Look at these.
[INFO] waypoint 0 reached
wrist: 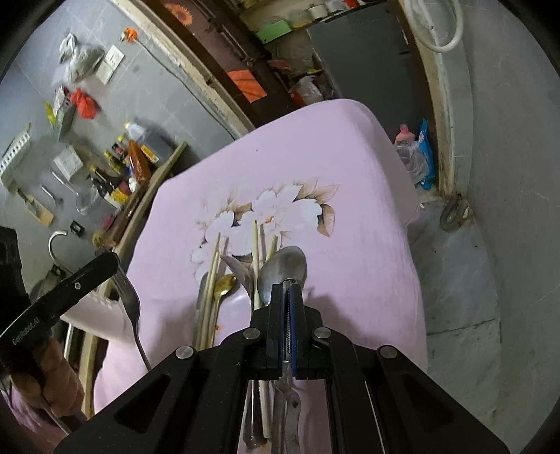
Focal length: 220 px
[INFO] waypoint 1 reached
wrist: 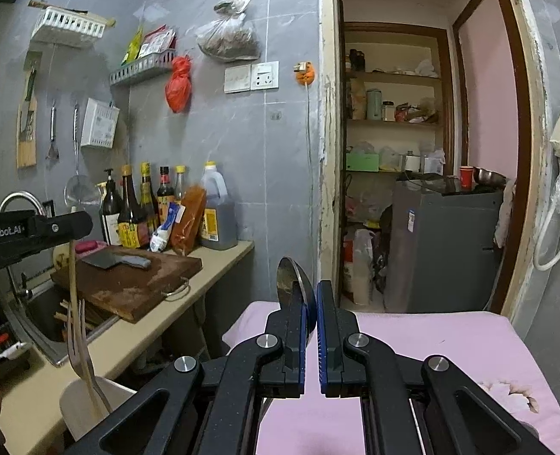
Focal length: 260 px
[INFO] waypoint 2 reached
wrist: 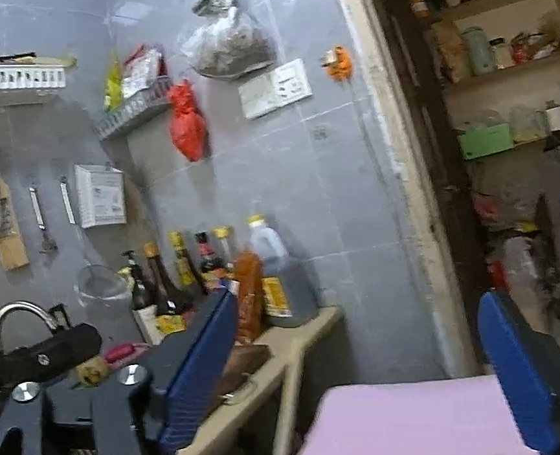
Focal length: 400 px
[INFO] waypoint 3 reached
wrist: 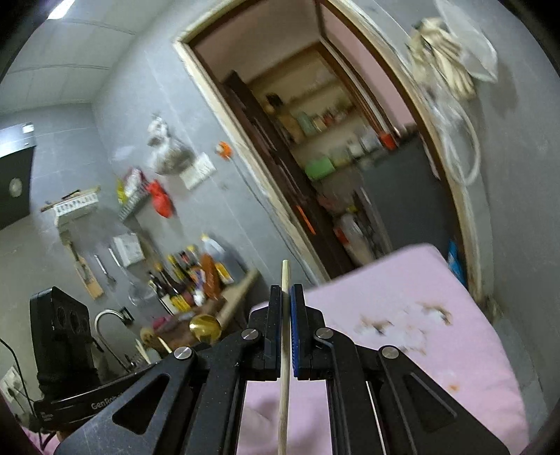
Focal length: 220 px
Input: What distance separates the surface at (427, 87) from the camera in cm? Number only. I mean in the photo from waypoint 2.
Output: 141.9
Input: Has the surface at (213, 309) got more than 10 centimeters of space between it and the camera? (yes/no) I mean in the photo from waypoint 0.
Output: Yes.
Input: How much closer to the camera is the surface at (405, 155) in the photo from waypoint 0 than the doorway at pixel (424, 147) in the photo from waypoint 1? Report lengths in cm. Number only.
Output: 89.2
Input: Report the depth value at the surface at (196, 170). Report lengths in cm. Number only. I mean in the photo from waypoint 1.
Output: 81.1
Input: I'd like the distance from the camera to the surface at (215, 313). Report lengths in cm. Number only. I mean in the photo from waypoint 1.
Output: 93.5
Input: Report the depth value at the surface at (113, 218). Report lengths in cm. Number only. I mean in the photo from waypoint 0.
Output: 68.1
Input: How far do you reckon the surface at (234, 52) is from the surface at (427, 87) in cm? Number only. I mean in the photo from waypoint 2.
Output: 95.4
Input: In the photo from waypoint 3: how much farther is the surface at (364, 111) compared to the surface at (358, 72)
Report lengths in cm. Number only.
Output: 28.6
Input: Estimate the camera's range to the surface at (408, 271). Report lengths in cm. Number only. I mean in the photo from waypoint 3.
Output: 37.3
